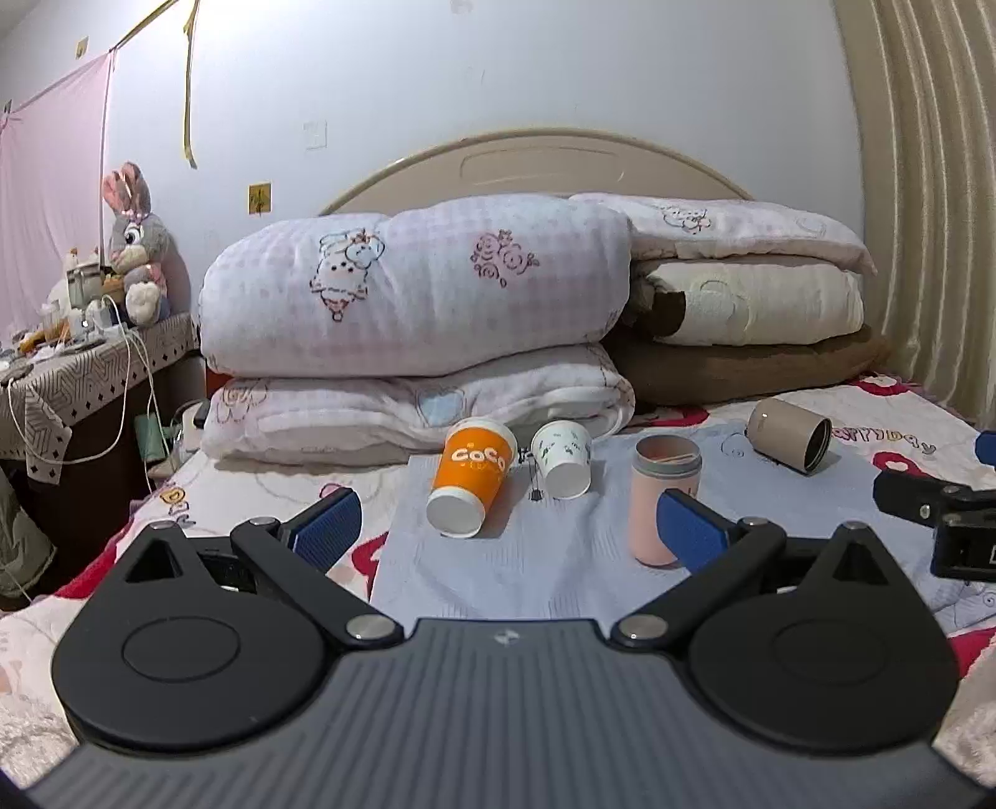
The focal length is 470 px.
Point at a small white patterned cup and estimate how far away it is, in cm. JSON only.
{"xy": [561, 458], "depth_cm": 50.4}
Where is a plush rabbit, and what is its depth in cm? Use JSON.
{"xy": [134, 249], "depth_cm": 82.9}
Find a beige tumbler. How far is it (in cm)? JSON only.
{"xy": [787, 434], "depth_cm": 51.2}
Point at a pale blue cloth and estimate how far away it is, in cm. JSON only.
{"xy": [535, 561], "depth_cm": 41.5}
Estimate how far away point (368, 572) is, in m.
0.402
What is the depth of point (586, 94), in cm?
102.7
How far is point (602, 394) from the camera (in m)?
0.635
